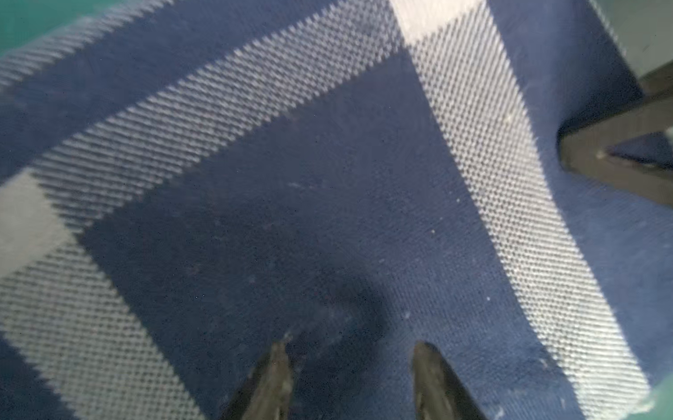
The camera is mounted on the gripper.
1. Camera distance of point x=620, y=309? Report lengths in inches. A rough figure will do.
5
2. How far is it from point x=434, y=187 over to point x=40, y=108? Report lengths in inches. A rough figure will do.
5
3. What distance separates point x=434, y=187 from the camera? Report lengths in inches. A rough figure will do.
4
